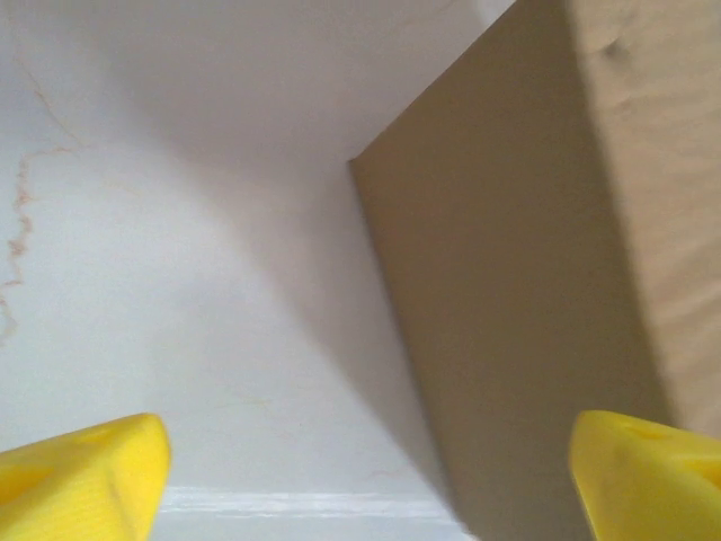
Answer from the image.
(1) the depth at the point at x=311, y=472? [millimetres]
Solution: 236 millimetres, roughly.
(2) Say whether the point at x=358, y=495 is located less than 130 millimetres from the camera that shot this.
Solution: no
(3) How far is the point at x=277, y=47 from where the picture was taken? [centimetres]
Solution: The depth is 24.4 centimetres.
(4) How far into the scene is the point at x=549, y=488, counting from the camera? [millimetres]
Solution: It's 181 millimetres away.
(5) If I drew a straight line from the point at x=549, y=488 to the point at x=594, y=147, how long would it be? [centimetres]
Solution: Somewhere around 13.8 centimetres.
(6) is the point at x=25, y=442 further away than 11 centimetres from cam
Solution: yes
